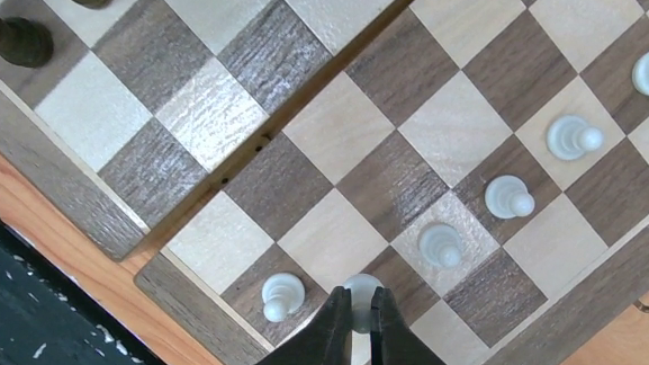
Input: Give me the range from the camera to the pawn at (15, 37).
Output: It's 6.0 inches away.
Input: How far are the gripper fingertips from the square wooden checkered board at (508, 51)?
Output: The fingertips are 4.0 inches from the square wooden checkered board at (508, 51).
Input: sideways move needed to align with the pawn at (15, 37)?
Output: 4.4 inches left to line up with the pawn at (15, 37).
